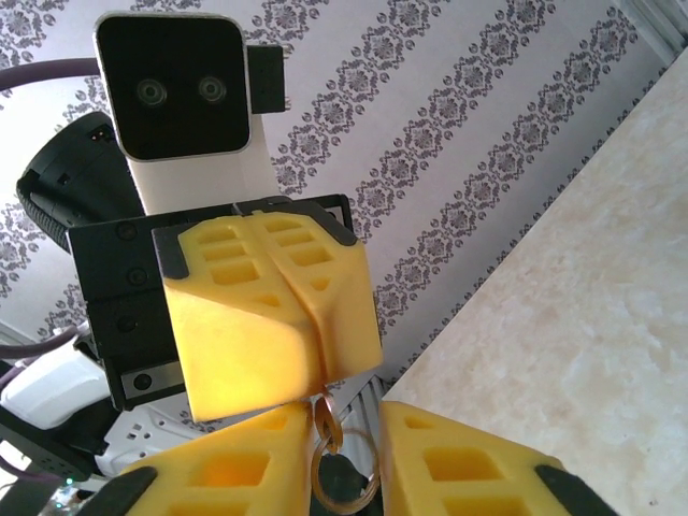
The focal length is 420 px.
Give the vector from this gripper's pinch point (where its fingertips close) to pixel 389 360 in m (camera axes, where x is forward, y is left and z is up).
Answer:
(0.668, -0.081, -0.141)

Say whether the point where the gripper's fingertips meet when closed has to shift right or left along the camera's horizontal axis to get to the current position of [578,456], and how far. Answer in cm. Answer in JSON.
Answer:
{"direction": "right", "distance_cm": 20.4}

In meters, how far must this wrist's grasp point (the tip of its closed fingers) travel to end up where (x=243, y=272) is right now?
0.042

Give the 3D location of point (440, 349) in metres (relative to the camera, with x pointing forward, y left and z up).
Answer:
(0.643, -0.146, -0.133)

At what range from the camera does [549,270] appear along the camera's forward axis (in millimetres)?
547

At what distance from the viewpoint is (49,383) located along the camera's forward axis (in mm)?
332

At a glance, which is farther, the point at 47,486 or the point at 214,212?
the point at 47,486

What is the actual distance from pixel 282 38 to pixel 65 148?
1.648 ft

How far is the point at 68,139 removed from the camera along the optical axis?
190 millimetres

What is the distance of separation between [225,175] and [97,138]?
9.3 cm

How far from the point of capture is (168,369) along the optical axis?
15.1 cm

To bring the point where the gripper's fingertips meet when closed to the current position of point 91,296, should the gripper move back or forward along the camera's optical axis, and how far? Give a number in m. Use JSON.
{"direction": "forward", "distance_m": 0.039}

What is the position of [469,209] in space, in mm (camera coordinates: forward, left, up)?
(704, -208, 89)

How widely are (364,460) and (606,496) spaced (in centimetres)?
35.4

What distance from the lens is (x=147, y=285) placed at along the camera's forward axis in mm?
139

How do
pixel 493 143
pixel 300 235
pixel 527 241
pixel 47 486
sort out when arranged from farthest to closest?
pixel 493 143 → pixel 527 241 → pixel 47 486 → pixel 300 235

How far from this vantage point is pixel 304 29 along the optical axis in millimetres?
609

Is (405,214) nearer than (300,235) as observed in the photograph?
No

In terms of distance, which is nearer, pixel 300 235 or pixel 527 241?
pixel 300 235

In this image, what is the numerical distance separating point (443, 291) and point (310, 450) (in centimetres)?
68.5

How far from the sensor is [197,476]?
62 mm

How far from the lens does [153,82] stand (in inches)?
5.02

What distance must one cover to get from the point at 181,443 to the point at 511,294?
0.450 meters

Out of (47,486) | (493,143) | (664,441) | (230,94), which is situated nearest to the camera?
(230,94)

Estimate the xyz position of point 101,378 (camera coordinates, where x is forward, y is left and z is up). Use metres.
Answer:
(0.307, 0.178, -0.085)

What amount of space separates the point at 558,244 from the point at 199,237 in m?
0.556

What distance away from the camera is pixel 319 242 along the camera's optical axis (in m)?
0.112
